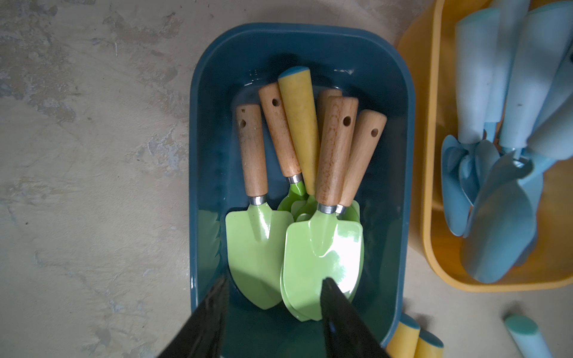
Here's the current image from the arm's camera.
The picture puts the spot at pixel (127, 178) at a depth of 0.20 m.
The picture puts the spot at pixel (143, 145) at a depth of 0.20 m.
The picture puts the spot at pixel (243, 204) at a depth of 0.21 m.
